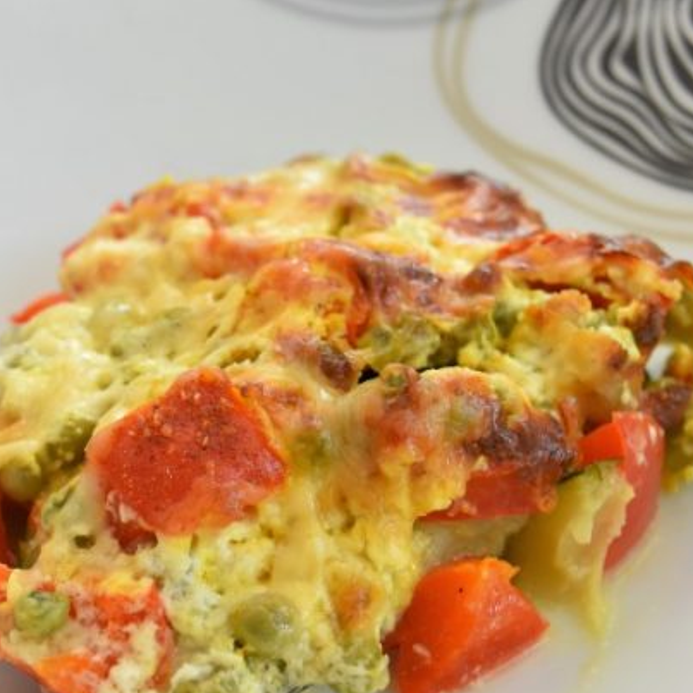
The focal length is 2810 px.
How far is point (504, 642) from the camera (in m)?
0.38
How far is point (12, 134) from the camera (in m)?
0.48
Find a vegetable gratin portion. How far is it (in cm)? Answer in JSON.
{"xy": [300, 446], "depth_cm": 37.5}
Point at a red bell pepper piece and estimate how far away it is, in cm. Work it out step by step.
Location: (459, 630)
Edge pixels: (394, 685), (513, 583)
Size in pixels = √((513 - 394)² + (685 - 583)²) = 157 px
True size ≈ 2.1 cm
Depth = focal length · true size / size in pixels = 2810 · 2.1 / 157 = 37.6 cm
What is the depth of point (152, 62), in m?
0.49
